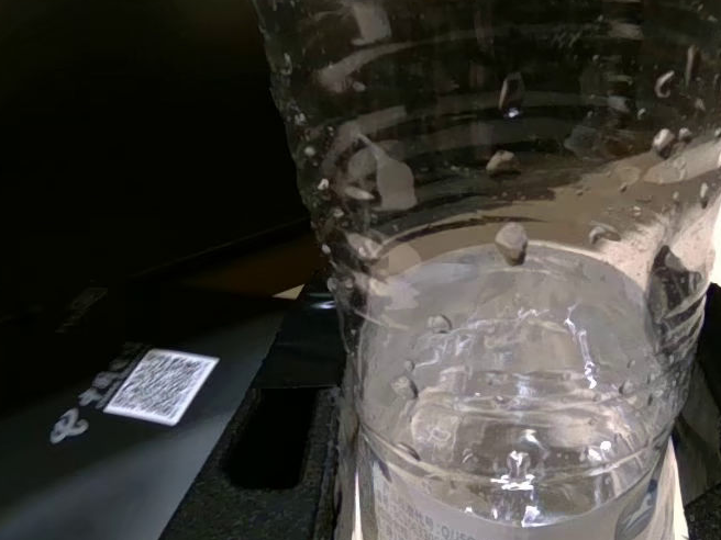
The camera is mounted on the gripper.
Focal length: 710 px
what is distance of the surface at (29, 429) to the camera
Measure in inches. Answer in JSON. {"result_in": 9}
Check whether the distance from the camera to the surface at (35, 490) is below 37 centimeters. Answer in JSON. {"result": true}
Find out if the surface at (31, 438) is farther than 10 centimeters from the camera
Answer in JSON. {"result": true}
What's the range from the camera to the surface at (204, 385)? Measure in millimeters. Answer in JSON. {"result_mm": 218}
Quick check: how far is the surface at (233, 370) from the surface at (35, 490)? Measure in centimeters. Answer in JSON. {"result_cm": 6}
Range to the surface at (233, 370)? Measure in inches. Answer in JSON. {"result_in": 9}
